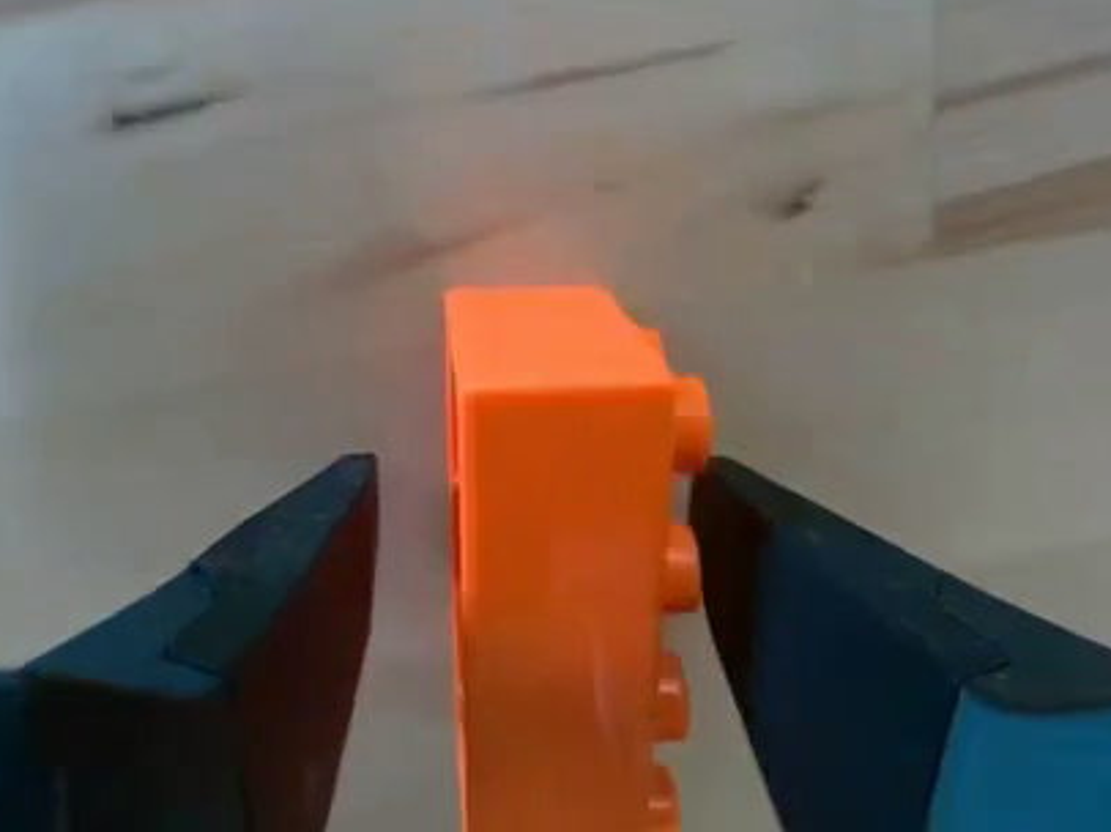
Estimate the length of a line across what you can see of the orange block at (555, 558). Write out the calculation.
Actual size ~ 2.3 cm
Endpoints: (452, 558), (696, 558)
Apparent size = 696 - 452 = 244 px
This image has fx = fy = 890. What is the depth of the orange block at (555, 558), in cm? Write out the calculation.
Depth = focal length * actual size / apparent size = 890 * 2.3 / 244 = 8.4 cm
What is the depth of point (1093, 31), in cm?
9.9
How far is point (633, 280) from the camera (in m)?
0.105
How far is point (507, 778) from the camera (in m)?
0.090
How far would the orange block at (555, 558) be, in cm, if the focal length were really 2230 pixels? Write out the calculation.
Depth = focal length * actual size / apparent size = 2230 * 2.3 / 244 = 21.0 cm
